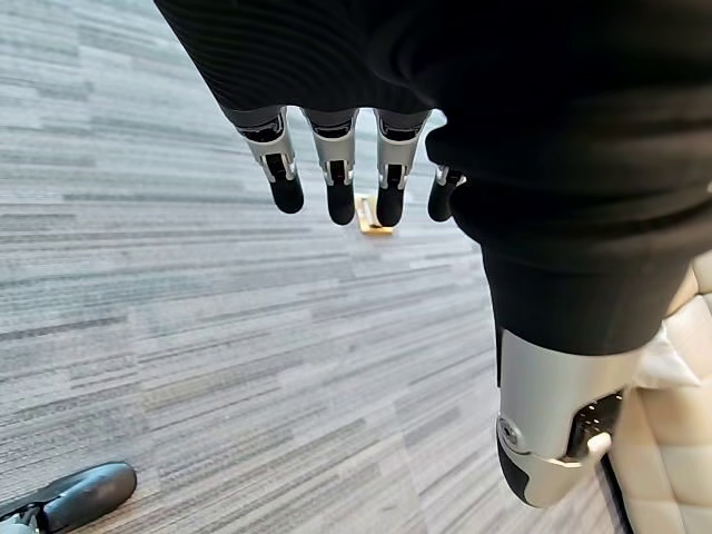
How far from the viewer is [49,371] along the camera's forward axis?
0.477 m

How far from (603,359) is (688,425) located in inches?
56.20

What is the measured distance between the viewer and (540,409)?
0.070 m

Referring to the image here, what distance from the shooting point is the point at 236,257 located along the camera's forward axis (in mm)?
678

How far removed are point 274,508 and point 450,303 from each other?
2.297 ft

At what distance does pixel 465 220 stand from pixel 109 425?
2.030 ft

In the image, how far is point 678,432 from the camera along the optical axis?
3.498 ft

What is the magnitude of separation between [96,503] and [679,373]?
1449 millimetres

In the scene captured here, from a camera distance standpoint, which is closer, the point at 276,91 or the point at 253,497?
the point at 276,91

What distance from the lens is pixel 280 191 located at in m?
0.167

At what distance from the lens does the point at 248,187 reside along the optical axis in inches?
28.88

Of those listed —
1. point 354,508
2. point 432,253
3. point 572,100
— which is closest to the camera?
point 572,100

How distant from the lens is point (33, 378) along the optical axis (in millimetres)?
465

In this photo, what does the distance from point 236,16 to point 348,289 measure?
2.524 feet

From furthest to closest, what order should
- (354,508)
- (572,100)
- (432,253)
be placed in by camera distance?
(432,253) > (354,508) > (572,100)

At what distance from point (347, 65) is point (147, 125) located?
29.09 inches

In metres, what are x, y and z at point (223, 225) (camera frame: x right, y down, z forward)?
(-0.276, -0.118, 0.678)

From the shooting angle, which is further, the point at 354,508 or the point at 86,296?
the point at 354,508

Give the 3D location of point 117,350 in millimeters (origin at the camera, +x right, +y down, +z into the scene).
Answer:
(-375, 100, 528)

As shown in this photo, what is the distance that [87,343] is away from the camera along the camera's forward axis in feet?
1.673

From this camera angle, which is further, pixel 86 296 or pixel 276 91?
pixel 86 296

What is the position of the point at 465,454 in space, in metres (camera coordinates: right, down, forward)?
(0.271, 0.451, 0.926)

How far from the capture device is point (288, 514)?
614 millimetres
